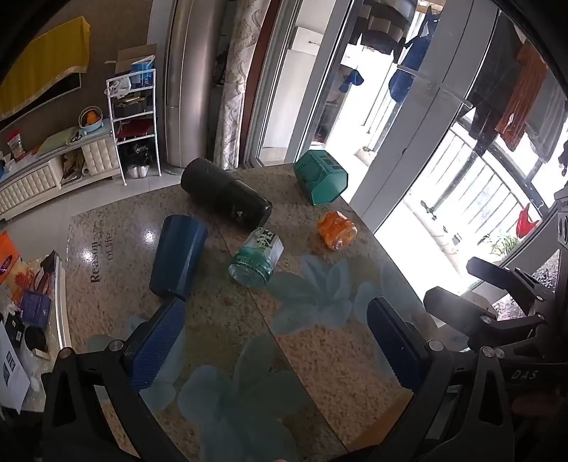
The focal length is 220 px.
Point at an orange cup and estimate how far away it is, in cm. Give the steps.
Pixel: (337, 229)
Edge pixels: (324, 243), (346, 218)
Size in pixels = √((346 - 324)² + (243 - 218)²) = 33 px
True size ≈ 6.3 cm
Distance = focal length × true size / size in pixels = 220 × 6.3 / 33 = 42.0 cm
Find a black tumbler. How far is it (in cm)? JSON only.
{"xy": [225, 191], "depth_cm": 36.5}
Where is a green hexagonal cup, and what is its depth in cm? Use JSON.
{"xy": [322, 176], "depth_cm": 43.5}
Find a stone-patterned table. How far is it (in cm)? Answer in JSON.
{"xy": [318, 372], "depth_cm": 27.9}
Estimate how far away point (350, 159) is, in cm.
233.9
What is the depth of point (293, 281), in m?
0.368
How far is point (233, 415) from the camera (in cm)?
21.6
